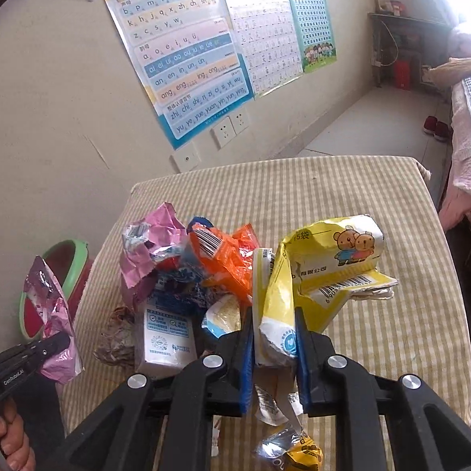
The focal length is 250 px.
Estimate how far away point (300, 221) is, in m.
0.31
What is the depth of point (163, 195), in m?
0.41
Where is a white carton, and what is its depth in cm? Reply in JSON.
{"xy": [164, 349], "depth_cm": 17.6}
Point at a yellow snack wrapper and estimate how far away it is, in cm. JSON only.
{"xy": [326, 262], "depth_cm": 12.1}
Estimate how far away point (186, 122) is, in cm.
64.0
